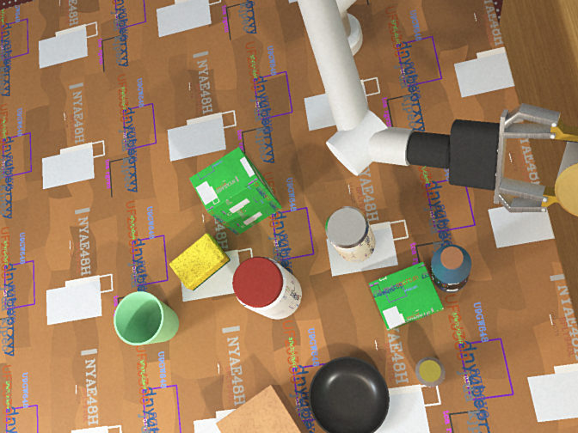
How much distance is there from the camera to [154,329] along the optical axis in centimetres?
115.0

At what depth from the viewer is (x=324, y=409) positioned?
3.449 feet

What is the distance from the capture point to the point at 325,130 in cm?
118.0

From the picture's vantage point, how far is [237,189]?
1011 mm

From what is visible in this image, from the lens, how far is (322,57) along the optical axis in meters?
0.88

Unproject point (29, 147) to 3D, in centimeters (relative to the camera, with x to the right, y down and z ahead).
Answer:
(-51.9, -13.9, 130.6)

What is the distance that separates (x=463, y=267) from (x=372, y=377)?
0.23 m

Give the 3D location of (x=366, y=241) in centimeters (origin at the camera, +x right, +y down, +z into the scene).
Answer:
(11.9, 3.9, 101.7)

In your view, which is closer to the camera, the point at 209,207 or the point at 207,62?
the point at 209,207

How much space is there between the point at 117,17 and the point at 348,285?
728 millimetres

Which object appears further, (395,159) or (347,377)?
(347,377)

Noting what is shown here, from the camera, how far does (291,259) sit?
3.719ft

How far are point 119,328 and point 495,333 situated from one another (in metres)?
0.59

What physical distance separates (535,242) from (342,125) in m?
0.39

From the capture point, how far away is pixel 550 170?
1.54m

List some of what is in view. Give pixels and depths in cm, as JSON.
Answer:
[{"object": "jar", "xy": [267, 288], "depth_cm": 98.0}, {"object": "can", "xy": [350, 234], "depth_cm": 99.7}, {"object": "box", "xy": [235, 192], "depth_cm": 101.0}, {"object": "bottle", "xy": [430, 371], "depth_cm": 95.0}]

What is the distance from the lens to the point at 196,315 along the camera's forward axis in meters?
1.14
